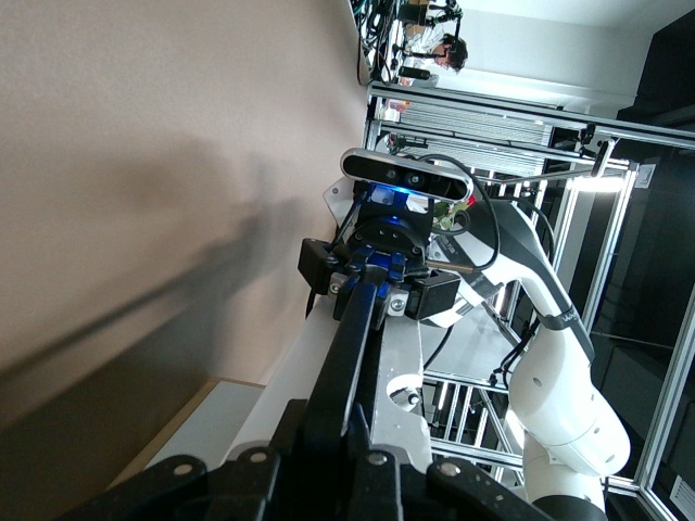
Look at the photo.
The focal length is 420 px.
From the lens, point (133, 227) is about 0.257 m away.
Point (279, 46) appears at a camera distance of 0.460 m.
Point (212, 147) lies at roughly 0.343 m from the camera.
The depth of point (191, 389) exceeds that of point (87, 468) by 0.132 m.
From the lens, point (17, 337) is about 0.187 m away.
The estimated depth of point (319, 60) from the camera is 0.648 m.
